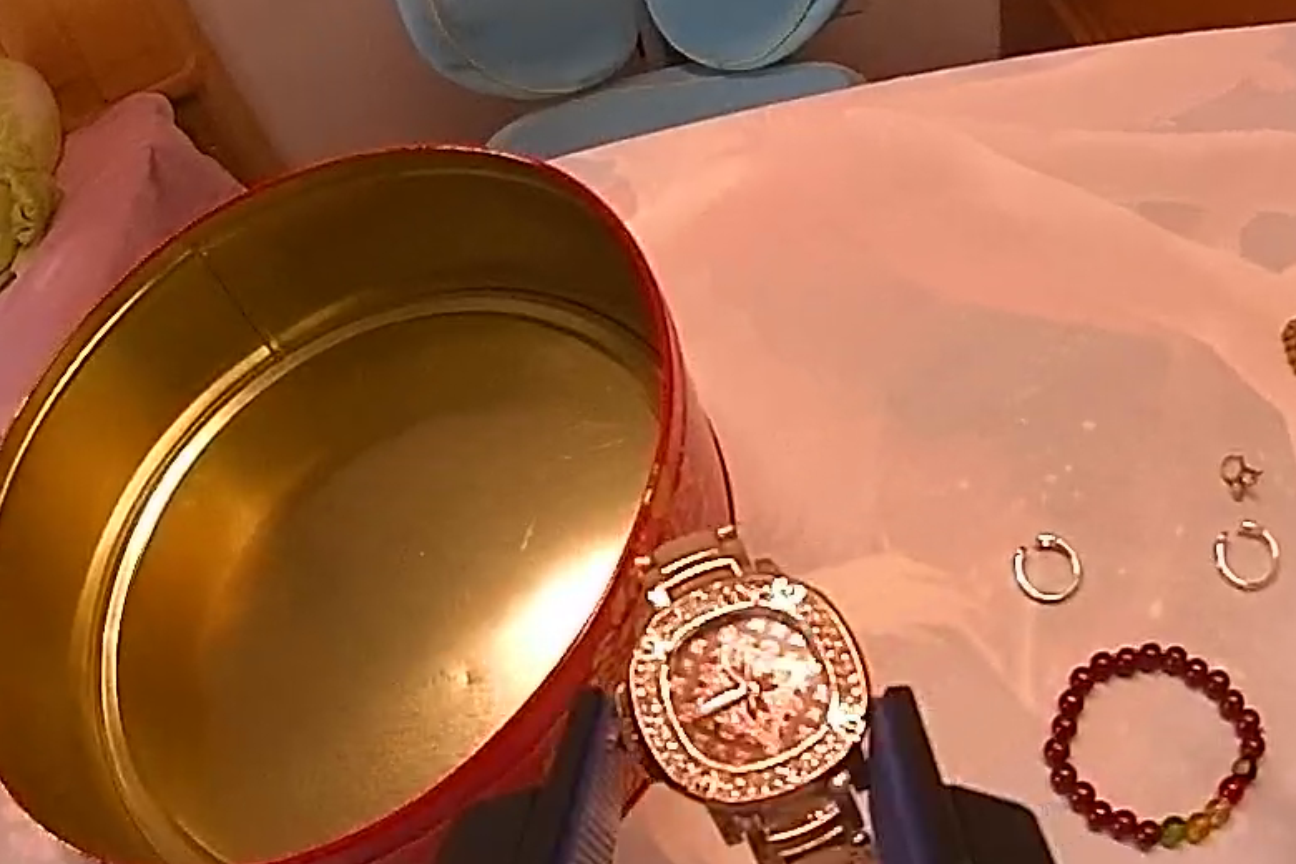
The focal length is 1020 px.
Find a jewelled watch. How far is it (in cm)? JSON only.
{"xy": [746, 690], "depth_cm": 12.6}
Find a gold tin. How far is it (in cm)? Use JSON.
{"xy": [313, 525], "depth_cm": 36.5}
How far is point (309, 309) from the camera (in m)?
0.410
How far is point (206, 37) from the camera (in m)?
1.162
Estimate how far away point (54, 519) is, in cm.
33.5
